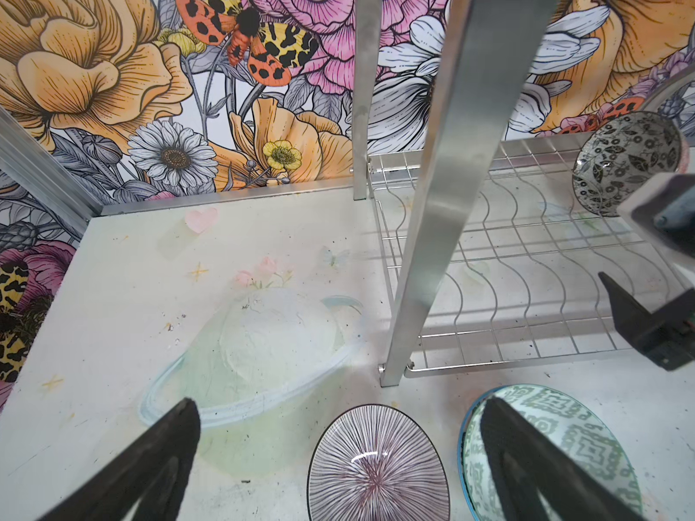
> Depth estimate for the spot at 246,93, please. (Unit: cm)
~39.0 centimetres.
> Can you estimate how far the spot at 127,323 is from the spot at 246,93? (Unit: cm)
~32.7 centimetres.
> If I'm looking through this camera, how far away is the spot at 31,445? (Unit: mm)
~316 millimetres.
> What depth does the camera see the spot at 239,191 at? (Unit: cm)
~51.4 centimetres.
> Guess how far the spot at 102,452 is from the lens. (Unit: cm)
~31.1 centimetres.
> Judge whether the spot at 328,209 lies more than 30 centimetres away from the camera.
Yes.
